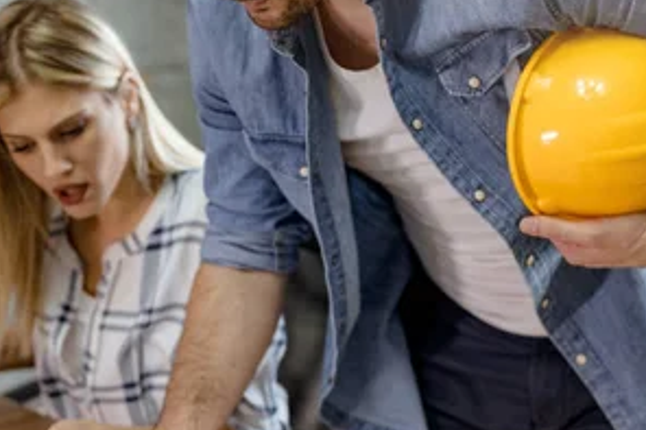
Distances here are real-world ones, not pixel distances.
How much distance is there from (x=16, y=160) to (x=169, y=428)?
2.00 ft

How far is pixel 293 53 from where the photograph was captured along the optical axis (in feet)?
5.52

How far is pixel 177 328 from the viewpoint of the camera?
207 centimetres

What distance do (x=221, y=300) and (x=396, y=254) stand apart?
0.81 ft

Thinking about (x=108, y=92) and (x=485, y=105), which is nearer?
(x=485, y=105)

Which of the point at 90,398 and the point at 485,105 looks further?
the point at 90,398

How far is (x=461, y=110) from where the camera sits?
1.67 metres

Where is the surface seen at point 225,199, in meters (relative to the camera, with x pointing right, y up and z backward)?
(-0.12, 0.02, -1.83)

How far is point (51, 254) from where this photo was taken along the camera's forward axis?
223cm

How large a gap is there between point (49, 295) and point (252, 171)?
52 cm

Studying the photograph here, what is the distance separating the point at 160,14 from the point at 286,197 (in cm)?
168

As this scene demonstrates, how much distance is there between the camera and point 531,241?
5.69ft

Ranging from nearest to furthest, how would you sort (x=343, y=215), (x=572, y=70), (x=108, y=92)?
(x=572, y=70) < (x=343, y=215) < (x=108, y=92)

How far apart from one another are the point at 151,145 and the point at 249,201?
412 mm

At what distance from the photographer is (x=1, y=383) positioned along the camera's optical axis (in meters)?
3.14

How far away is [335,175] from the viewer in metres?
1.78

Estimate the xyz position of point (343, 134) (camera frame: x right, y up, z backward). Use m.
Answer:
(0.02, 0.09, -1.78)

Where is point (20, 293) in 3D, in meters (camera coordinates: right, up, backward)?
(-0.43, -0.11, -2.20)

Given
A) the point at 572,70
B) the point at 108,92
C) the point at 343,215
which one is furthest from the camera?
the point at 108,92

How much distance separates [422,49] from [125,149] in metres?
0.65

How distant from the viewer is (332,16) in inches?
68.7

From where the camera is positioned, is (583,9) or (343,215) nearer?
(583,9)

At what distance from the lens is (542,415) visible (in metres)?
1.88
